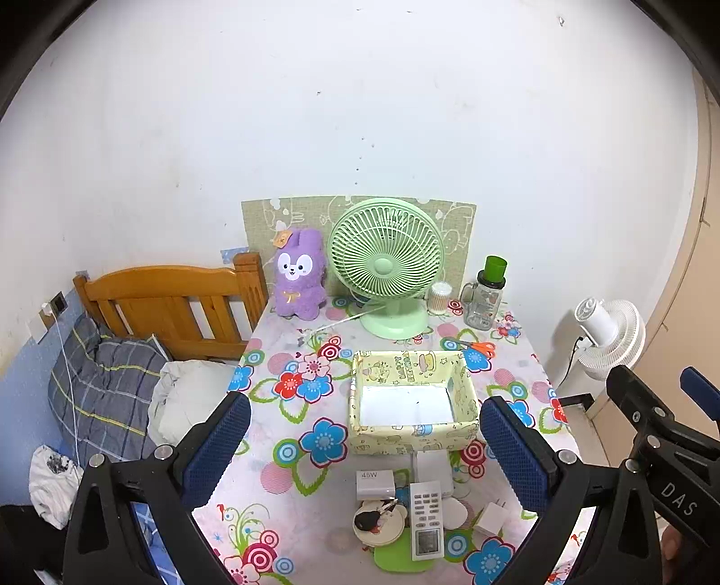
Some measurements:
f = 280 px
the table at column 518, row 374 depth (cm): 54.3
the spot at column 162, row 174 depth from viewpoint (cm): 53.6
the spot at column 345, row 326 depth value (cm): 67.3
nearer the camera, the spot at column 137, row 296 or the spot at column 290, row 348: spot at column 290, row 348
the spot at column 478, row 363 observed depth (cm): 57.3
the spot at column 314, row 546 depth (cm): 28.7
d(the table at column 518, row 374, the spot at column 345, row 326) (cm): 42.4
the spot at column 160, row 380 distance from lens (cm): 65.9
